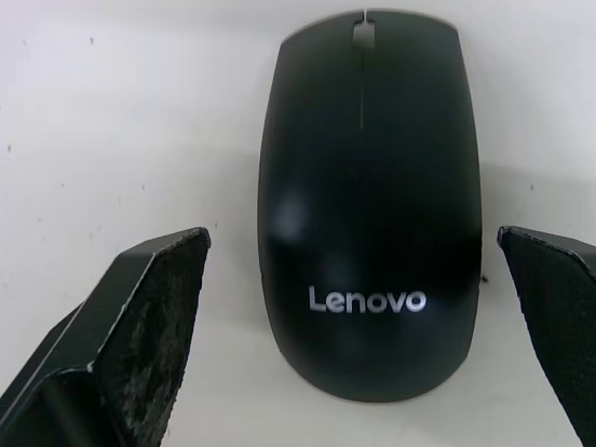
The mouse cover at <369, 202> or point <559, 257>: which one is nearer the camera? Answer in a sentence. -> That would be point <559, 257>.
Which is nearer in depth, point <501, 56> or point <471, 410>? Tell me briefly. -> Point <471, 410>, by the look of it.
How far is point <256, 352> from me, looking through this camera? Tell me briefly. -> Depth: 0.111m.
Find the distance between point <428, 163> and the camera. Tell me briefly. -> Estimated at 0.098m.
What is the distance between the camera and point <555, 194>? Answer in a sentence. -> That's 0.109m.
